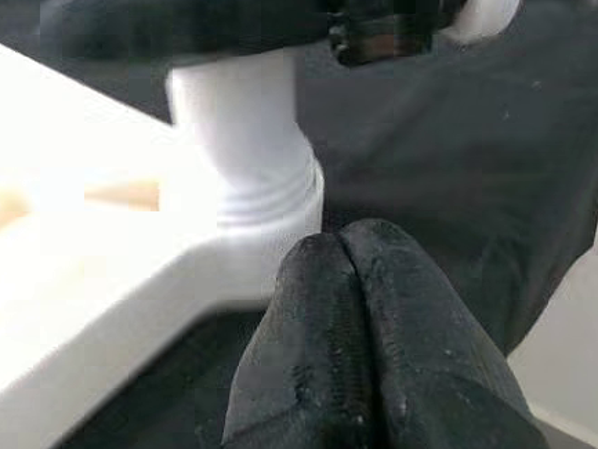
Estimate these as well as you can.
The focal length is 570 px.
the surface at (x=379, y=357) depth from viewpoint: 6.6 cm.
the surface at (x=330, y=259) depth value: 8.2 cm.
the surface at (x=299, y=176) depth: 17.4 cm.
